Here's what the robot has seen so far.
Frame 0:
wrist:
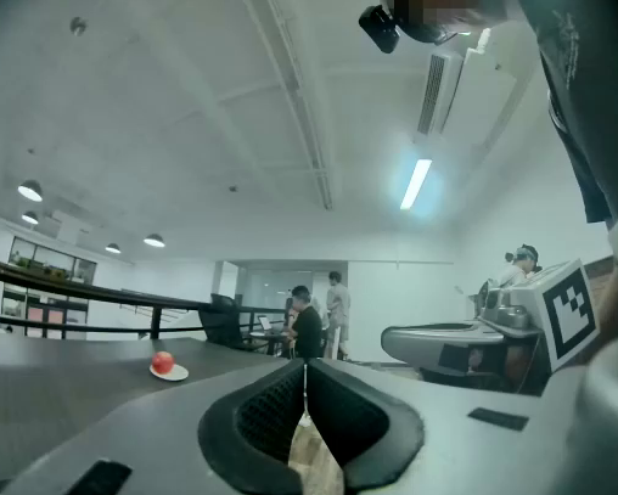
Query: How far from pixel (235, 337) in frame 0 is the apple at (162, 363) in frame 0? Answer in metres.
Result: 1.15 meters
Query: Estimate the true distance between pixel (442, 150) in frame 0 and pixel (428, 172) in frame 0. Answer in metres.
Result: 0.54 meters
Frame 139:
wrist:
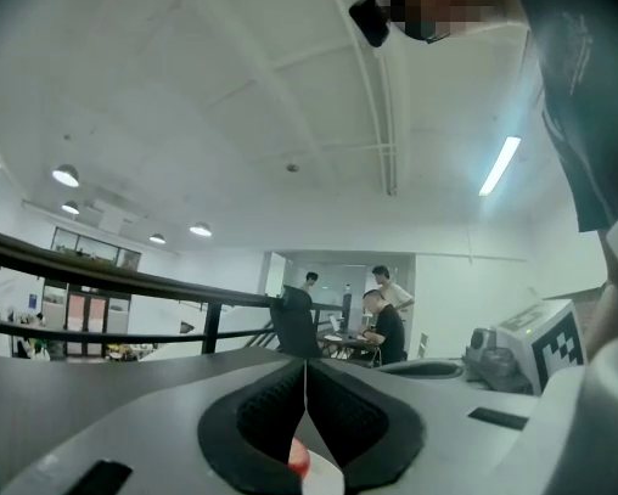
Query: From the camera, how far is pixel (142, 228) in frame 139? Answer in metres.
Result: 4.74 meters
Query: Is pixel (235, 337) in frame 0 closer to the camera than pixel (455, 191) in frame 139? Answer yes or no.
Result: yes
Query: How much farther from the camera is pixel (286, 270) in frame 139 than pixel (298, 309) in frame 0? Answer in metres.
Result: 3.52 meters
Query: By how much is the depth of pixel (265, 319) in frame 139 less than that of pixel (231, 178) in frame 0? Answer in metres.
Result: 0.98 meters
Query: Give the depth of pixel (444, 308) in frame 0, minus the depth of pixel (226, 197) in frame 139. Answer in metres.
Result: -1.47 meters
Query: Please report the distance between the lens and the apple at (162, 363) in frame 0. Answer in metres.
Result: 0.46 meters
